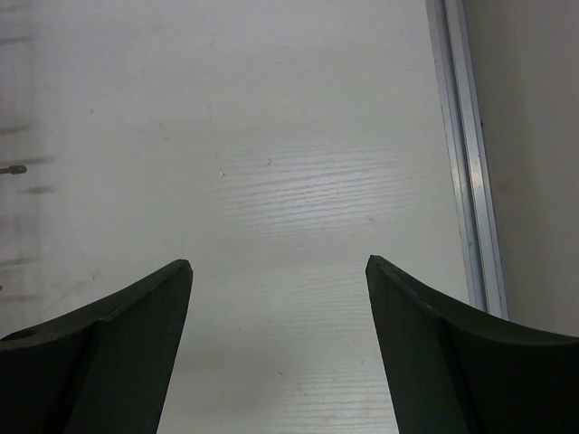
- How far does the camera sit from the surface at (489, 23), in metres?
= 0.299
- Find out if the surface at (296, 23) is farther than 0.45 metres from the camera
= no
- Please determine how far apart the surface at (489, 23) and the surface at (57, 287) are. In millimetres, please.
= 414
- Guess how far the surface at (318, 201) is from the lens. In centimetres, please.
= 27.6
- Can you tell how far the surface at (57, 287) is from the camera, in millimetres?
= 277
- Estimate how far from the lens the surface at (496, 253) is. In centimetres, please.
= 28.9
